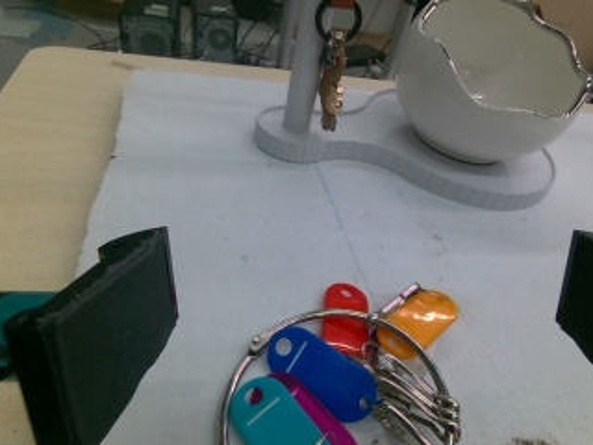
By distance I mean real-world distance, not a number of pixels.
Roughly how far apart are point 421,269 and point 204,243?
121mm

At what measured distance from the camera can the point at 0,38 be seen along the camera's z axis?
5.826 feet

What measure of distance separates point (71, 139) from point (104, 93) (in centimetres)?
7.6

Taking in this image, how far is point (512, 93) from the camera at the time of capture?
0.320 metres

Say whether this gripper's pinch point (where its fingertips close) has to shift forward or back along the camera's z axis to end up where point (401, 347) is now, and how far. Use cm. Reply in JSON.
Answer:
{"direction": "forward", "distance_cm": 6.0}

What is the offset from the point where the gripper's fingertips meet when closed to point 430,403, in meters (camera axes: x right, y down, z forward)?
(0.034, 0.062, 0.038)

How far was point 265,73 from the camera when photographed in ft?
1.448

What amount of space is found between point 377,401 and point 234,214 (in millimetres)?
129

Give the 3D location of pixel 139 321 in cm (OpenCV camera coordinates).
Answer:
(-2.9, 1.8, 7.6)

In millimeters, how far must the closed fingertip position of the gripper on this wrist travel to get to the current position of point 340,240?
121

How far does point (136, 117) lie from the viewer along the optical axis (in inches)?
11.58

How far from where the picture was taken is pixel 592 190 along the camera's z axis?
1.102 feet

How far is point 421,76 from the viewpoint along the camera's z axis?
0.267m

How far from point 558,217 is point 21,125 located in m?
0.400

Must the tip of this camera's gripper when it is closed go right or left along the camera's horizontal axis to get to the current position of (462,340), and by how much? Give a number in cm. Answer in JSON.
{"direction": "right", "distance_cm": 6.4}

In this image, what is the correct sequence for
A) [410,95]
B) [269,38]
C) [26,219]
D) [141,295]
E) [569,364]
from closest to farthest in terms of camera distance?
[141,295] < [569,364] < [26,219] < [410,95] < [269,38]

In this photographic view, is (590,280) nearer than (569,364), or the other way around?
(590,280)

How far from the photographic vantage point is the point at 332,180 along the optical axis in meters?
0.277

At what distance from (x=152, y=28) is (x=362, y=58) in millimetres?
1338

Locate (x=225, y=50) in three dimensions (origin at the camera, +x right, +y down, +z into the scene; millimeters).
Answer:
(-268, -651, 1546)

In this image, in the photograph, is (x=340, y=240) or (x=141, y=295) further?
(x=340, y=240)

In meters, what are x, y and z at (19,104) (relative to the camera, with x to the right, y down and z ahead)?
(-0.208, -0.089, 0.318)

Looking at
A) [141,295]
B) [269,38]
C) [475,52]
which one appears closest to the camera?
[141,295]

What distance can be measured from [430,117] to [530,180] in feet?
0.333

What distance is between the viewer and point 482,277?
230 millimetres

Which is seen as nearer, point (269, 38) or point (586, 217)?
point (586, 217)

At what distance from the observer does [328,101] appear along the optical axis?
0.856ft
